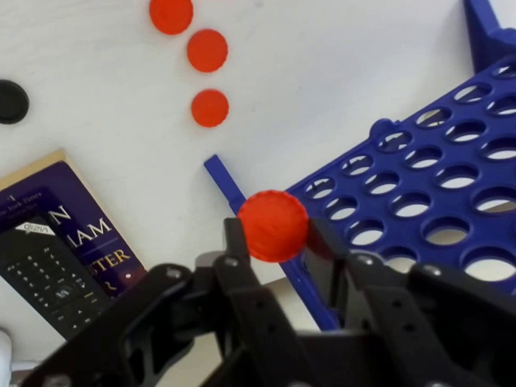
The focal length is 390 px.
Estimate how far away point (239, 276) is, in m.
0.119
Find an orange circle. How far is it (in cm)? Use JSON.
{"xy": [273, 226], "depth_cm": 16.6}
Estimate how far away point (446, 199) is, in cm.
24.6
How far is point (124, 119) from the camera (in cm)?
31.6
